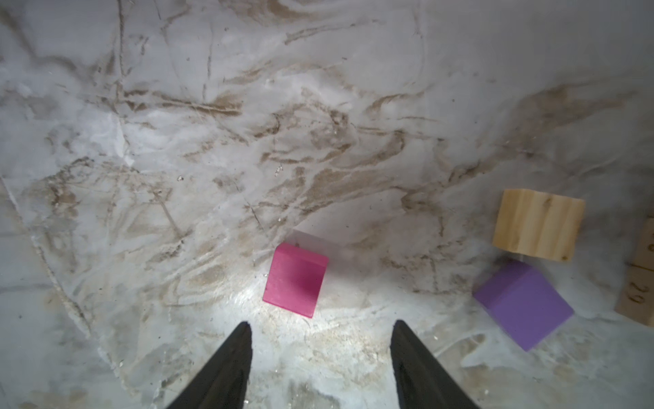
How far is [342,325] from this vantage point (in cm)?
14.0

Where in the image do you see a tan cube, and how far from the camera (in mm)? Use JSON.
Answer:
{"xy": [537, 225], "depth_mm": 113}

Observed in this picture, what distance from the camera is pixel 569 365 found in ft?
0.419

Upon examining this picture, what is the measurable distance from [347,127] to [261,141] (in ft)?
0.172

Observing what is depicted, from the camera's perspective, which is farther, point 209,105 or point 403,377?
point 209,105

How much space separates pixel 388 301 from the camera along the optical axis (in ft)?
0.447

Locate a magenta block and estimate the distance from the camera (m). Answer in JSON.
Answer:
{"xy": [295, 279], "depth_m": 0.126}

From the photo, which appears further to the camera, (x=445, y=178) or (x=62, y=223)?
(x=62, y=223)

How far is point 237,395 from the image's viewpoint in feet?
0.266

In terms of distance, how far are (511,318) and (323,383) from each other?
111mm

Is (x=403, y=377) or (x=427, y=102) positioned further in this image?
(x=427, y=102)

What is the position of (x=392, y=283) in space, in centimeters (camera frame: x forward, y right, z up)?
(13.5, 4.2, -4.4)

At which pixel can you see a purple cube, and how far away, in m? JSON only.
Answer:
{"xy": [524, 304], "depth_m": 0.114}

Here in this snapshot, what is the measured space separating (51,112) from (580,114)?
0.320 meters

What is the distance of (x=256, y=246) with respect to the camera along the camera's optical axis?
0.469 ft

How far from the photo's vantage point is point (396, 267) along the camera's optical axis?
0.442ft

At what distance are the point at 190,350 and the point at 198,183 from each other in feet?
0.337

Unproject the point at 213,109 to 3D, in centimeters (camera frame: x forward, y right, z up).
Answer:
(14.2, -6.7, 5.4)

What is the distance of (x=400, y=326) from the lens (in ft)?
0.289

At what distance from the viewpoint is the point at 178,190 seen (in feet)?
0.481
